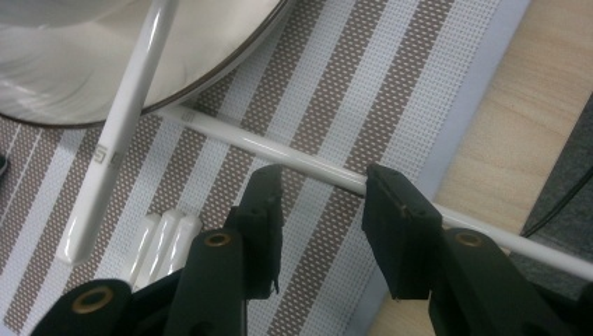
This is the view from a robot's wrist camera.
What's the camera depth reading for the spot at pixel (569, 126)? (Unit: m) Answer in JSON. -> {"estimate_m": 0.121}
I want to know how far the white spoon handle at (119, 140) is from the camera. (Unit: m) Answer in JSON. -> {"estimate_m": 0.090}
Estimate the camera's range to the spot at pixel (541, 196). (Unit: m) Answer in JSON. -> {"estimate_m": 0.668}
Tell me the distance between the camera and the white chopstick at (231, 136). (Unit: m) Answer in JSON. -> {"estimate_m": 0.125}
